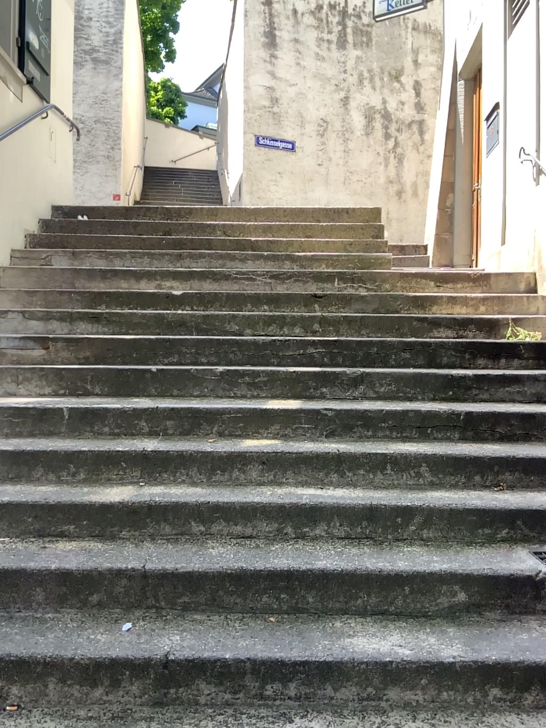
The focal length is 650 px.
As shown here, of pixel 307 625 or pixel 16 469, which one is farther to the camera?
pixel 16 469

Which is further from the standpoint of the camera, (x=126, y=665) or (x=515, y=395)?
(x=515, y=395)

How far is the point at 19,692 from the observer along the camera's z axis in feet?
6.53

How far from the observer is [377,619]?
2200mm

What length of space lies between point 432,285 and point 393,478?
213 cm

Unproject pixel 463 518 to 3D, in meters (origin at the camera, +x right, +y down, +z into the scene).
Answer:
(0.77, 0.62, 2.62)

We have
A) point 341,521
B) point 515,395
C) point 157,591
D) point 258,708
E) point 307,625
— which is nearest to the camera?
point 258,708

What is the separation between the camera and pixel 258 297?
450cm

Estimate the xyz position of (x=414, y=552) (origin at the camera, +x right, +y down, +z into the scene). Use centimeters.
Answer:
(52, 70, 241)

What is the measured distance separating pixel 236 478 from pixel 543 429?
151 centimetres

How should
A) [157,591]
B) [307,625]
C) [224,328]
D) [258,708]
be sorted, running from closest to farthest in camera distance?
1. [258,708]
2. [307,625]
3. [157,591]
4. [224,328]

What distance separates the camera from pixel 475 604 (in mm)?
2276

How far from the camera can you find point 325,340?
4008 millimetres

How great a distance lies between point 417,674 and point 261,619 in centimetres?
53

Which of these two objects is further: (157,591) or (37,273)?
(37,273)

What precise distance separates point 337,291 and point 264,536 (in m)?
2.40

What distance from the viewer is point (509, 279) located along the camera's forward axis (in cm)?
462

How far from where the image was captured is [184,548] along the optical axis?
7.93 feet

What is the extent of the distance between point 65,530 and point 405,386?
6.17ft

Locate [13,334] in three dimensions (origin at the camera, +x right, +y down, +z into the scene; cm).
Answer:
(-160, -18, 404)

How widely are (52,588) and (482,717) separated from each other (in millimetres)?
1471

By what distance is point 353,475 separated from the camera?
111 inches

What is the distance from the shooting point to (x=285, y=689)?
202 cm
